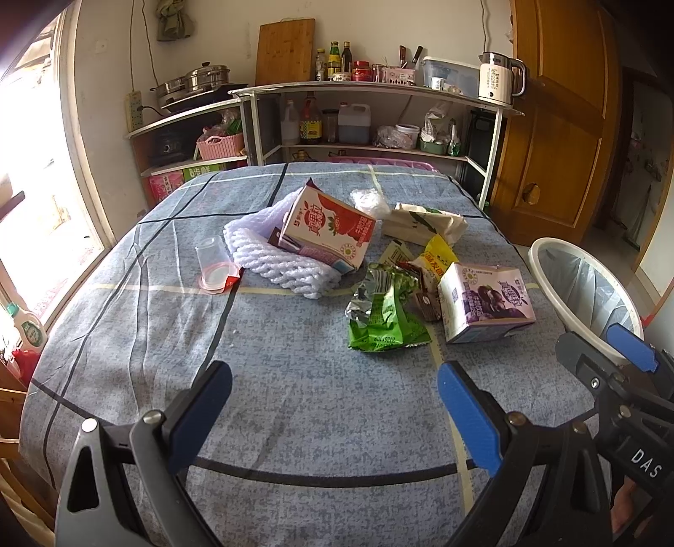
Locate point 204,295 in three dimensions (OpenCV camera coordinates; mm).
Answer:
(-123, 6, 224)

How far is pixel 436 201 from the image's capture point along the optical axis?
35.7 cm

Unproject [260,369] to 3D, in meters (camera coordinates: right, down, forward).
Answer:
(-0.050, 0.055, 0.165)

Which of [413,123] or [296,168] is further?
[413,123]

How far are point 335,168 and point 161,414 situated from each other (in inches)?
19.15

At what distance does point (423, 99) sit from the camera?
1049 millimetres

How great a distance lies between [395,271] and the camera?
0.187m

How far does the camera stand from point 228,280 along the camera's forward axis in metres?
0.227

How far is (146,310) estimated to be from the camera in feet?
0.676

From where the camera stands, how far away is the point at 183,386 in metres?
0.150

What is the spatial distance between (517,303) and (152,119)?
5.410ft

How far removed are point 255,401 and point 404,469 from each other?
0.100 meters

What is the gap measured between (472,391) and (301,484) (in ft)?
0.337

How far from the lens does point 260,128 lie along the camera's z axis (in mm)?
938

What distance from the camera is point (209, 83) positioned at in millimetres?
810

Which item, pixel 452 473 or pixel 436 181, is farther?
pixel 436 181

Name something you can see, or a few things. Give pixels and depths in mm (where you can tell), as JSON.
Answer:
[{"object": "red strawberry carton", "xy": [329, 232], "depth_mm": 213}, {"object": "purple milk carton", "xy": [485, 301], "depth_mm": 159}, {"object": "yellow packet", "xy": [436, 259], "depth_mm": 214}, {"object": "clear plastic cup", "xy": [213, 263]}, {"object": "blue checked tablecloth", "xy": [295, 379], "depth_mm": 161}, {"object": "green foil wrapper", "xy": [383, 316], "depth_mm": 171}]

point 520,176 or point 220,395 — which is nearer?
point 220,395
